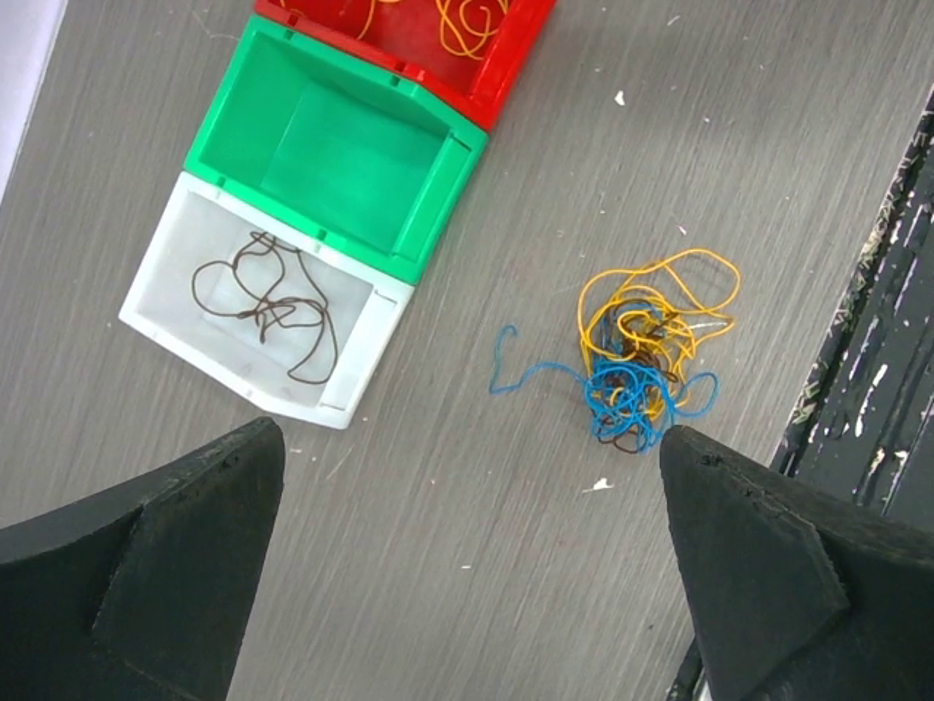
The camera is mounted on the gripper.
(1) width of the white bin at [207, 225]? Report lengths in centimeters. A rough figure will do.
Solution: roughly 12 centimeters
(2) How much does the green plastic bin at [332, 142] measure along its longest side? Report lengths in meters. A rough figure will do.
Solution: Looks like 0.18 meters.
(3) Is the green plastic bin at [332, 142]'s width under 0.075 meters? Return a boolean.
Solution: false
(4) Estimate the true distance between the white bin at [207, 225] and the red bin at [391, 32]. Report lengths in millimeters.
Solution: The distance is about 208 millimeters.
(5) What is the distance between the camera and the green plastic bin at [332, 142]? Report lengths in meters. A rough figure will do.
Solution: Around 0.50 meters.
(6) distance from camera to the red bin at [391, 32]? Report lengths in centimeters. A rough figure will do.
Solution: Around 49 centimeters.
